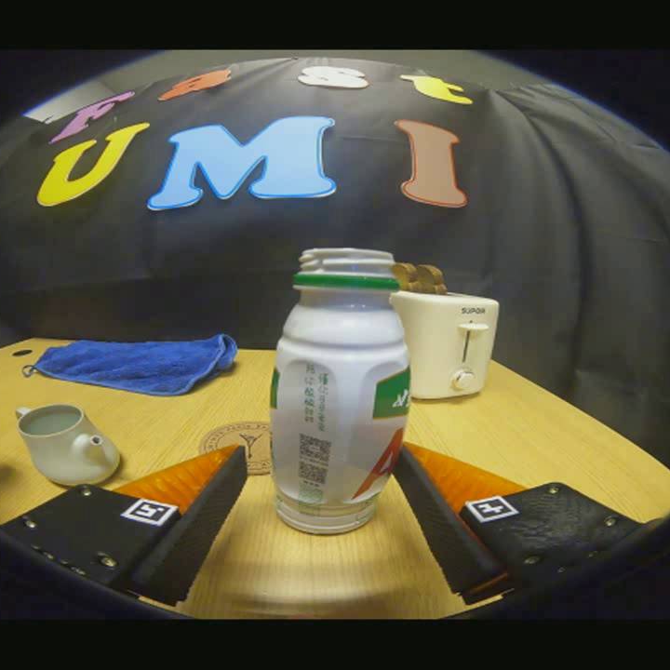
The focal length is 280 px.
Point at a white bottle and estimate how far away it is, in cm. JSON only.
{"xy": [341, 364], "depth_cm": 10.2}
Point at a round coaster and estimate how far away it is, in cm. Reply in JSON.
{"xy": [247, 434], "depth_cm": 27.1}
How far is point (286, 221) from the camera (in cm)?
45.9
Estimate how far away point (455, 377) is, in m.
0.32
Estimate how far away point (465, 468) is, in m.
0.10
